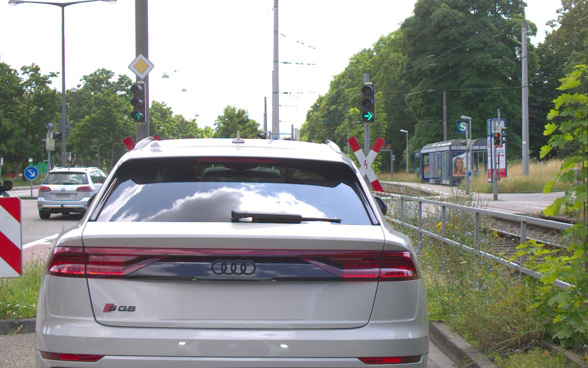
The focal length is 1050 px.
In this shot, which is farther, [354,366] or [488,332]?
[488,332]

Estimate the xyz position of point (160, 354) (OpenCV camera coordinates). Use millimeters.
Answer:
(-575, 759, 4596)

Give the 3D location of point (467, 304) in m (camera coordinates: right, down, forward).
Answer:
(1.35, 0.95, 8.09)

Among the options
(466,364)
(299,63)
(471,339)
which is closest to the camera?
(466,364)

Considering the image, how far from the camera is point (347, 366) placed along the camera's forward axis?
15.4 ft

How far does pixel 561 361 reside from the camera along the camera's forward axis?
737cm

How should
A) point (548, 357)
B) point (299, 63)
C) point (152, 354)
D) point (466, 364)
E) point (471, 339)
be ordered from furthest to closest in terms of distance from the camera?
point (299, 63), point (471, 339), point (466, 364), point (548, 357), point (152, 354)

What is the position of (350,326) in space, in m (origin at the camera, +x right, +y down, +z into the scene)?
(0.26, 0.65, 4.72)

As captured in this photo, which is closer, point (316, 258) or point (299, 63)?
point (316, 258)

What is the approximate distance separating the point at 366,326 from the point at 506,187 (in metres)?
49.3

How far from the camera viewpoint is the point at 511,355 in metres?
7.74

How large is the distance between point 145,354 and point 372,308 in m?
1.03

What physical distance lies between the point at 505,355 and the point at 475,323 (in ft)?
1.50

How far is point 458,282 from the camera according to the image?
9604 millimetres

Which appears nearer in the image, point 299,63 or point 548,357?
point 548,357

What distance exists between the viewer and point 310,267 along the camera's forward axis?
15.8 ft

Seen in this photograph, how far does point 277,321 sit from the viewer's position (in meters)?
4.73

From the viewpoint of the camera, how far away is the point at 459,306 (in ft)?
26.1

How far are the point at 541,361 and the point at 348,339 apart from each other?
2992mm

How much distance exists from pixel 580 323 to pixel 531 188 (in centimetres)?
4552

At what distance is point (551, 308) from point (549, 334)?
0.35m

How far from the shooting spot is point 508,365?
24.0ft

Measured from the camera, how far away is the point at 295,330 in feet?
15.4
